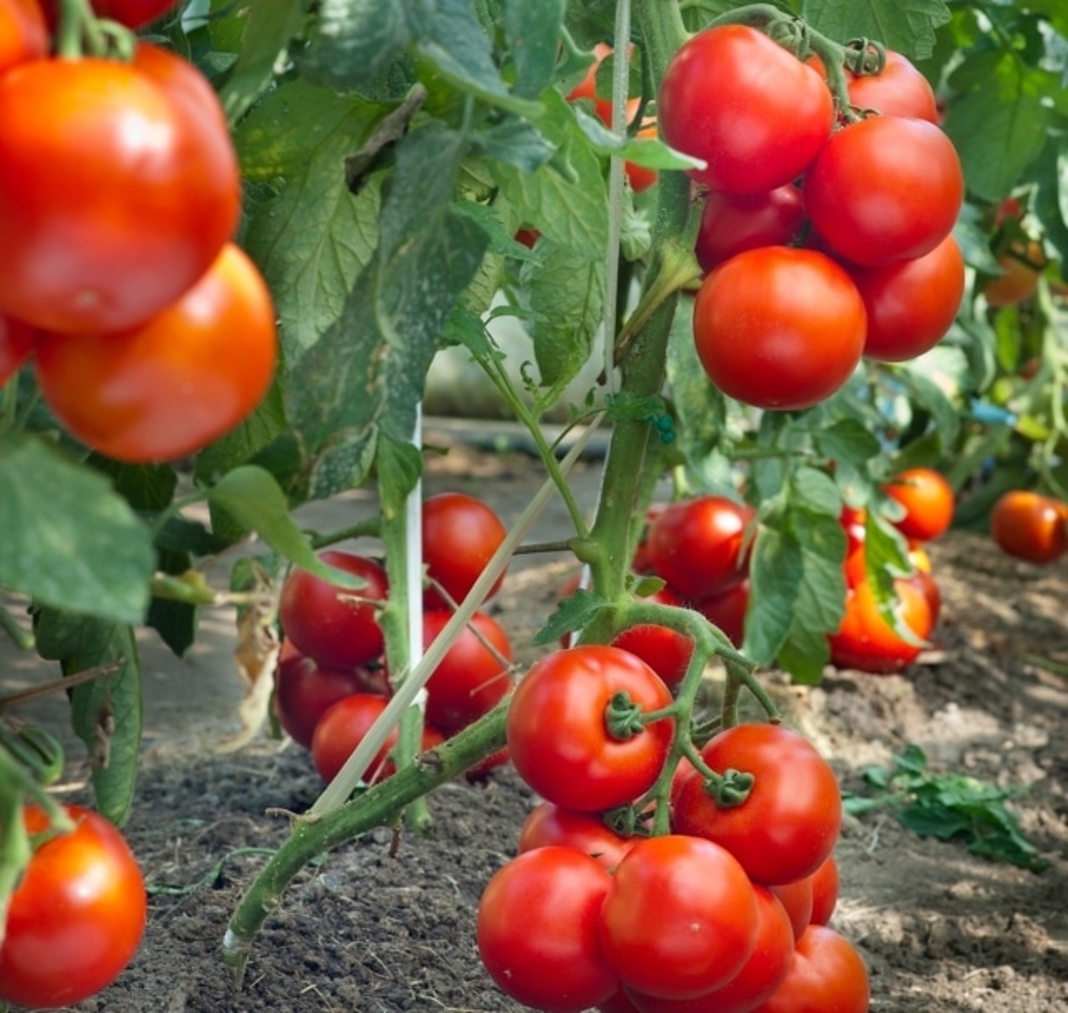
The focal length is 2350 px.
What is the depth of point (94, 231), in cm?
70.3
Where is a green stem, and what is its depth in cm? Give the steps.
Pixel: (356, 825)
Opposite edges: (222, 945), (506, 705)
Size in the image = √((506 − 222)² + (945 − 705)²) = 372 px
Actual size ≈ 16.7 cm
Depth = focal length × actual size / size in the image = 2350 × 16.7 / 372 = 105.5 cm
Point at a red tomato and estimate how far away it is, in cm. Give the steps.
Pixel: (167, 369)
Opposite edges: (60, 421), (274, 316)
Size in the image = √((274 − 60)² + (421 − 316)²) = 238 px
Actual size ≈ 7.5 cm
Depth = focal length × actual size / size in the image = 2350 × 7.5 / 238 = 74.1 cm
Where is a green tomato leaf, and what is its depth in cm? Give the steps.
Pixel: (100, 700)
Opposite edges: (79, 616), (125, 820)
Size in the image = √((125 − 79)² + (820 − 616)²) = 209 px
Actual size ≈ 8.5 cm
Depth = focal length × actual size / size in the image = 2350 × 8.5 / 209 = 95.6 cm
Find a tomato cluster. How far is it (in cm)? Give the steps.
Pixel: (811, 216)
Opposite edges: (755, 29), (848, 376)
Size in the image = √((848 − 755)² + (376 − 29)²) = 359 px
Actual size ≈ 15.0 cm
Depth = focal length × actual size / size in the image = 2350 × 15.0 / 359 = 98.2 cm
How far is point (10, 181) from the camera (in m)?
0.703
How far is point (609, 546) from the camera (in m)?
1.066
